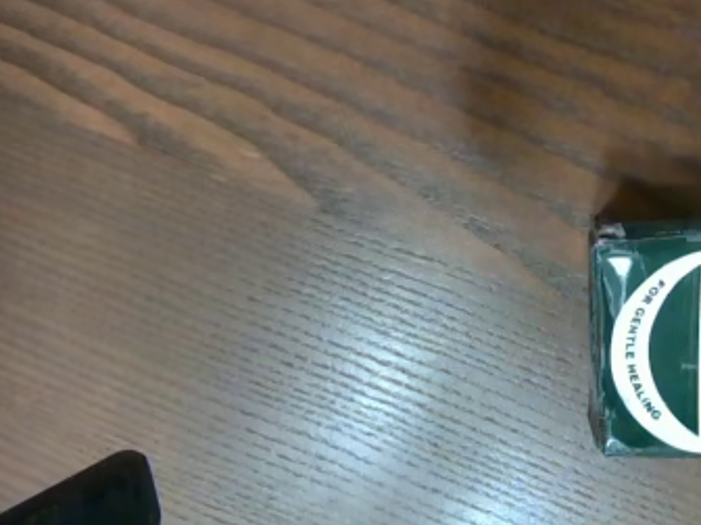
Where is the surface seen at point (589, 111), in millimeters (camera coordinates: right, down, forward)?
(67, -43, 182)

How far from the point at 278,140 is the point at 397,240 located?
4.7 cm

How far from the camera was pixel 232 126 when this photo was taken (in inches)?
8.42

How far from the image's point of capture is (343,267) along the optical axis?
21.3cm

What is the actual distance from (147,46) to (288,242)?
2.84 inches

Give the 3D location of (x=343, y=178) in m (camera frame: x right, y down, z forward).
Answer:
(-0.001, -0.025, 0.207)

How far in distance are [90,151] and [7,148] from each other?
0.094 feet

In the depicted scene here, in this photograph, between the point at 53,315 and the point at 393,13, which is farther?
the point at 53,315

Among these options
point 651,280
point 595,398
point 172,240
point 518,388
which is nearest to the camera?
point 651,280

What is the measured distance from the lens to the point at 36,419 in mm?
257

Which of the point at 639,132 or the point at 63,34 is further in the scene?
the point at 63,34

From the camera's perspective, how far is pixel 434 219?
0.201 m

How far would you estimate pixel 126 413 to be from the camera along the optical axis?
9.68 inches

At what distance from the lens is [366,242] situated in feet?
0.686

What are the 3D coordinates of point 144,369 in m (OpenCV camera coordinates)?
(-0.066, 0.035, 0.240)

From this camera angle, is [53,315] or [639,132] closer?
[639,132]

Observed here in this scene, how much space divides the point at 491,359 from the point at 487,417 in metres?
0.019

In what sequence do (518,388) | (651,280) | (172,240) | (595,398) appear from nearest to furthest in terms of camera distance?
(651,280)
(595,398)
(518,388)
(172,240)

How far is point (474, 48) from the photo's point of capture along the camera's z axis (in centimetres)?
18.8

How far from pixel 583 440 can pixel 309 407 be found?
0.088 meters

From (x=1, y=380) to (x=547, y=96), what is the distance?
207 millimetres

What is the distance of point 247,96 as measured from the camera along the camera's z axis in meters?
0.211

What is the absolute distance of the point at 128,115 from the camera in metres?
0.223
